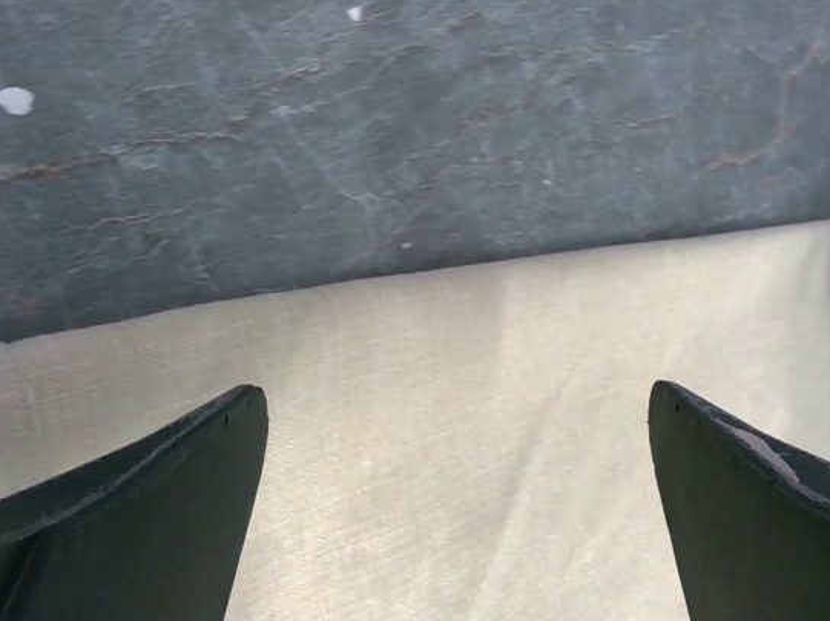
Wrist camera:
- How far are the pincers' tips from the cloth at pixel 459,555? Round it.
- 5 inches
